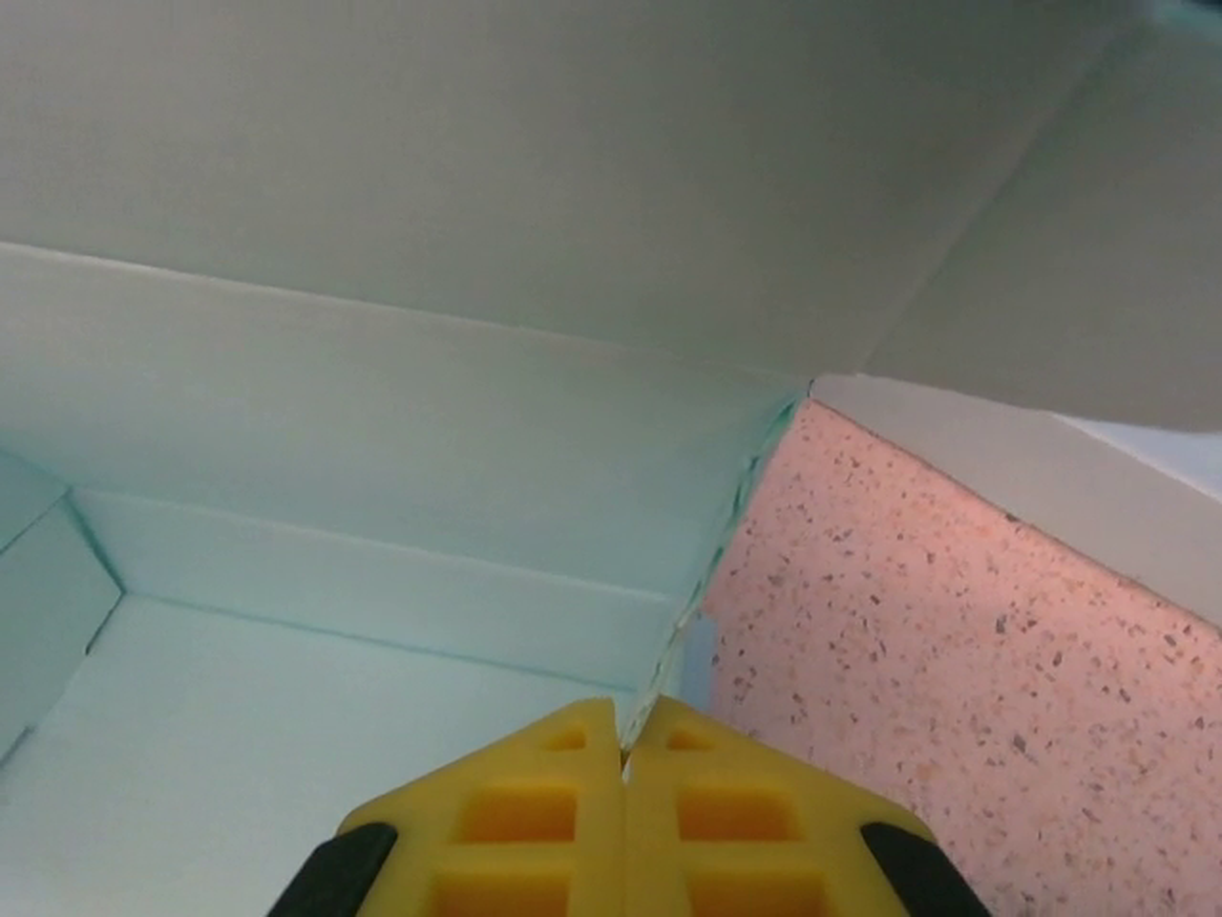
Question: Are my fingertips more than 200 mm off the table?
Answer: Nope

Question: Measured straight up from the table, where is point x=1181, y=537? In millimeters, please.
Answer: Its height is 25 mm.

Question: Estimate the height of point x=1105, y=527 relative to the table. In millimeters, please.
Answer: Its height is 15 mm.

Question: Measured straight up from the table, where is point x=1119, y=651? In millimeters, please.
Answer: It's 0 mm up.

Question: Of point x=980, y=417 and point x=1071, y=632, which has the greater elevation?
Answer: Point x=980, y=417 is higher.

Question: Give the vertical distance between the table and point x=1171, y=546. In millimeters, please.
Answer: Its height is 21 mm.

